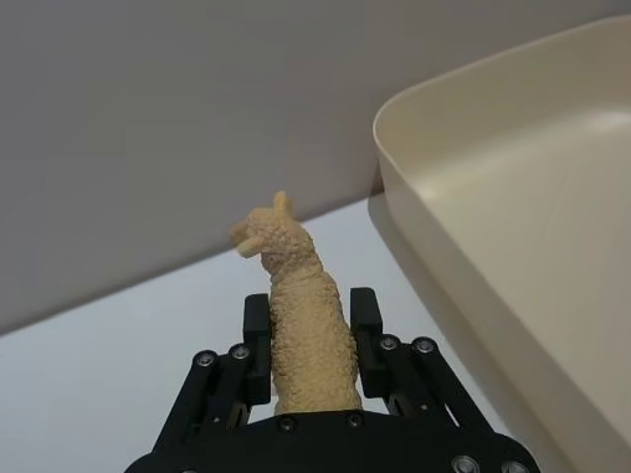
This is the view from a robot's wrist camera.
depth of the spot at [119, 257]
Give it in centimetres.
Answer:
34.0 centimetres
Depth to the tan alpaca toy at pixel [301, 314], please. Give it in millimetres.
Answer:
160 millimetres
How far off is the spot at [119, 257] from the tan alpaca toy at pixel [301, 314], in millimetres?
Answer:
224 millimetres
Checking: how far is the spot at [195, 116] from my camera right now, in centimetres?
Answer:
29.3 centimetres
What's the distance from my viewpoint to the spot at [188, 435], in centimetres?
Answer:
12.7 centimetres
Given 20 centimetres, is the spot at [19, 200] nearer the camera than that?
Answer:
Nope
